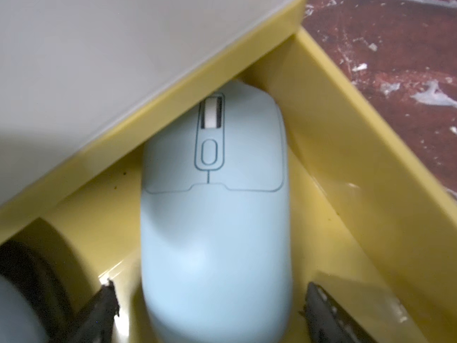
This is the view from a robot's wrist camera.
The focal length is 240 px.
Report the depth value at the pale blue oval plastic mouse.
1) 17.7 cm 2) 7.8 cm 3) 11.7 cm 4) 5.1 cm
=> 2)
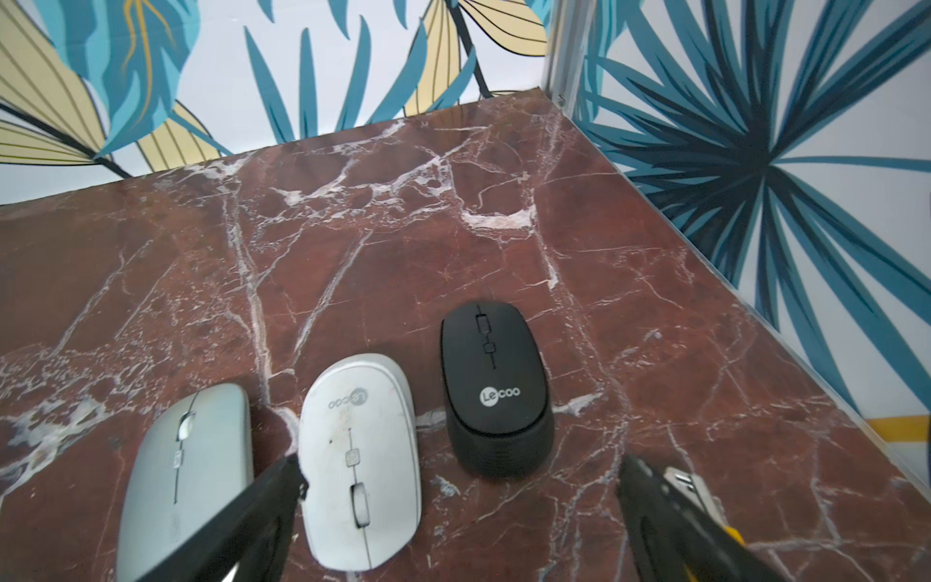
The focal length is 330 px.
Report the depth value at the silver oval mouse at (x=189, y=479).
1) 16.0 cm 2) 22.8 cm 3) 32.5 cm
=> 1)
